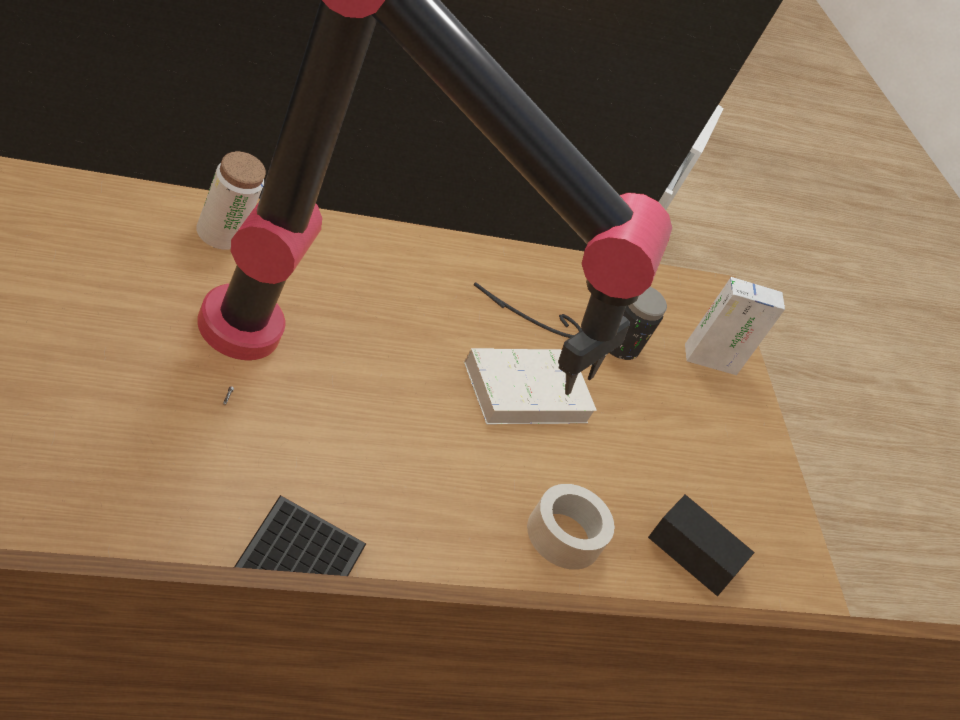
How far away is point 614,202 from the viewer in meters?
2.082

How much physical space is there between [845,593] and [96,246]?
2.069 meters

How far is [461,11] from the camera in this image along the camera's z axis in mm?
2824

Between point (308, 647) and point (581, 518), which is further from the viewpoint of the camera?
point (581, 518)

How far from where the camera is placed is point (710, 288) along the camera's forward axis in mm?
2877

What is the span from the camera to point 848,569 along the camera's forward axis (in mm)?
3876

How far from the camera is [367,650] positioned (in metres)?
1.622

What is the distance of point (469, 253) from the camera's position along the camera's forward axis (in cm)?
270.8

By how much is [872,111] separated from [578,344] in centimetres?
329.8

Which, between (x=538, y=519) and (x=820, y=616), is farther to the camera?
(x=538, y=519)

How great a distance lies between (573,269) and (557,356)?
0.246 metres

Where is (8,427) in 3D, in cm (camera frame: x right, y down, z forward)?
(-59.7, 8.5, 216.3)

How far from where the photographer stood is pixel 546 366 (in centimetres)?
255.5

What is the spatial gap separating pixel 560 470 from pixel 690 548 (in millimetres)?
218

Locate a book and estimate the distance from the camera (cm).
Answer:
(526, 387), 251.0 cm

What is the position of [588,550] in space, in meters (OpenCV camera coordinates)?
(0.148, 0.259, 2.326)

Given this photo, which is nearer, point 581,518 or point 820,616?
point 820,616

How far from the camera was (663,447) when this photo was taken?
8.472 feet
